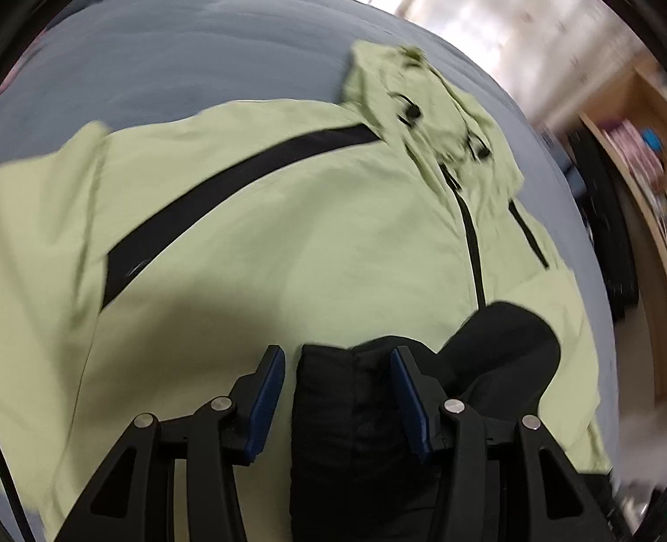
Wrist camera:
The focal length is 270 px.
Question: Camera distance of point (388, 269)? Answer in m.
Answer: 0.147 meters

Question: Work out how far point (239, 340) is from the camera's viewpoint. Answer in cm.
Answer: 10.3 centimeters

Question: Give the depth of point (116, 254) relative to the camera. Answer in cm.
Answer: 9.3 centimeters

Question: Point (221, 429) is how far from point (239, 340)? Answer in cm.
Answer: 4.3 centimeters

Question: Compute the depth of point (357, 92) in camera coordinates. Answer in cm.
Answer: 19.1 centimeters

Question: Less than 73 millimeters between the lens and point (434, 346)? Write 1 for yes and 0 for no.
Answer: 0

